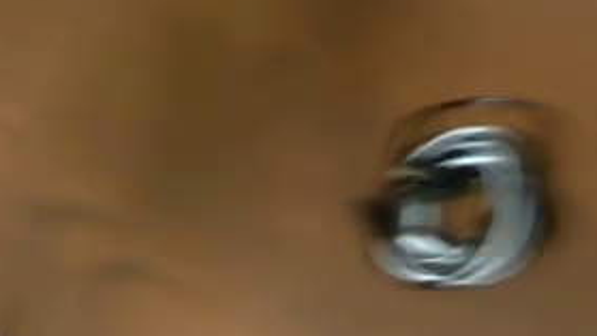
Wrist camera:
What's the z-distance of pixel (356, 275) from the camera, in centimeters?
43.7 cm
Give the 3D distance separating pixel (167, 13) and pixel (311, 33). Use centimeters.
16.7 cm
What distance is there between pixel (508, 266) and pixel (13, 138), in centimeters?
48.8 cm
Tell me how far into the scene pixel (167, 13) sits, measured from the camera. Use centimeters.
64.5 cm
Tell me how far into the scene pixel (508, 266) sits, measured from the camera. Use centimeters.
39.2 cm
